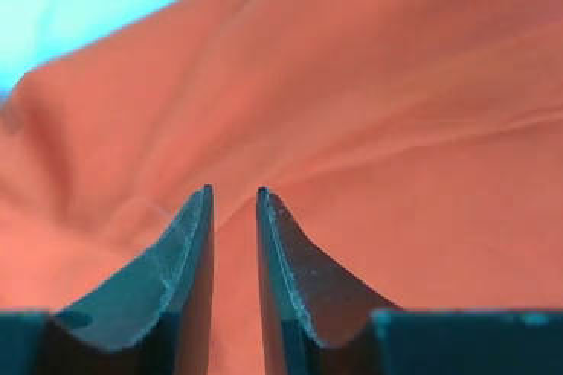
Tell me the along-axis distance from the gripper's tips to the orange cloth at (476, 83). 5.6 centimetres forward.
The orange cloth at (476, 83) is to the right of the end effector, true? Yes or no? Yes.
